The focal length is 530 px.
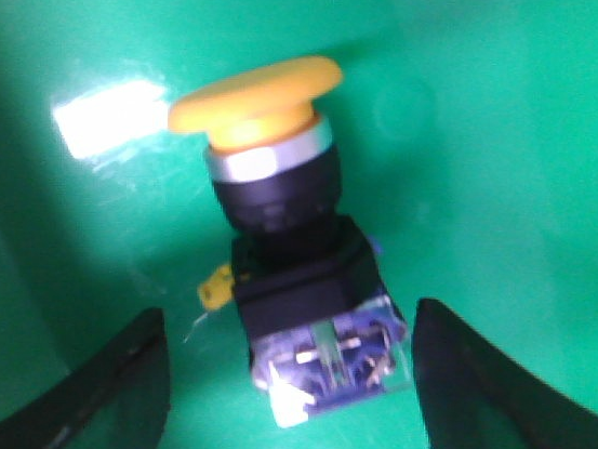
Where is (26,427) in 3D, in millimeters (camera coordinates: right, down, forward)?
(-36, 27, 71)

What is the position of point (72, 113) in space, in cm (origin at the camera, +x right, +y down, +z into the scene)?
(-5.4, -2.7, 12.7)

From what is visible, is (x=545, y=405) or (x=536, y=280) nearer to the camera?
(x=545, y=405)

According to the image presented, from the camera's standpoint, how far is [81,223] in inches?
5.27

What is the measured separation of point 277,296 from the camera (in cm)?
11.2

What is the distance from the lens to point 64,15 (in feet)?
0.40

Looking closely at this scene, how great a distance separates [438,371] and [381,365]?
0.074ft

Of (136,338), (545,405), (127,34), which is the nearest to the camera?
(545,405)

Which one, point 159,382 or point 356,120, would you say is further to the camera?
point 356,120

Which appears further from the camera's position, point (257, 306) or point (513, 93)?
point (513, 93)

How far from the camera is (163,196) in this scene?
136 mm

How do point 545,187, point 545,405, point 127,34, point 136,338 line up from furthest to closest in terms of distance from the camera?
1. point 545,187
2. point 127,34
3. point 136,338
4. point 545,405

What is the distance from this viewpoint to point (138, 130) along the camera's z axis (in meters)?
0.13

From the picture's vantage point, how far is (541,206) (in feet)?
0.49

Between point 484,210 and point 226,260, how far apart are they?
2.85 inches

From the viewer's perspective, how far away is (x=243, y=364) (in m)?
0.15

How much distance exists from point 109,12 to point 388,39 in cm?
6.8

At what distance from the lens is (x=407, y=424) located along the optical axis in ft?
0.54

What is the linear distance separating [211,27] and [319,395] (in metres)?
0.09

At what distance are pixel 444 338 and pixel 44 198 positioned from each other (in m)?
0.10

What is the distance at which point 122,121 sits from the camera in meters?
0.13

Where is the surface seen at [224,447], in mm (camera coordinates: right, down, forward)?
(-22, 64, 157)

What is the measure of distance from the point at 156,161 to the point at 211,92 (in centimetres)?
3.8
